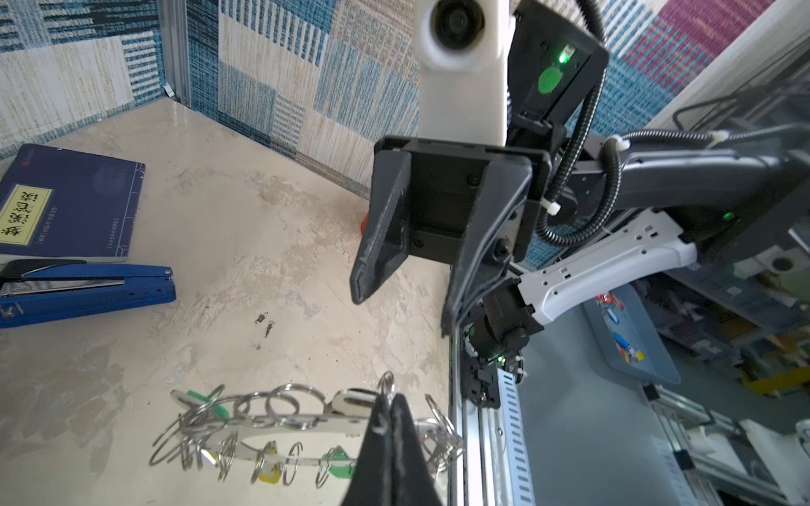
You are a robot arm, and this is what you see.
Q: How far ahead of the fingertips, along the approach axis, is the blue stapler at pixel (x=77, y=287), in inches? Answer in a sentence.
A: Along the gripper's pointing direction, the blue stapler at pixel (x=77, y=287) lies ahead of the fingertips by 8.0 in.
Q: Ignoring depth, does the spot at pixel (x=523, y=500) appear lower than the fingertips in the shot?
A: Yes.
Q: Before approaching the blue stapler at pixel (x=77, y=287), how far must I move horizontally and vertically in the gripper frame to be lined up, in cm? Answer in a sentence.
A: Aligning the claw with the blue stapler at pixel (x=77, y=287) in gripper coordinates takes 34.1 cm left and 9.3 cm down.
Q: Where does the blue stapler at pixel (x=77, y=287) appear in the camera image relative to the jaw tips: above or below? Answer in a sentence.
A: In the camera image, the blue stapler at pixel (x=77, y=287) is above the jaw tips.
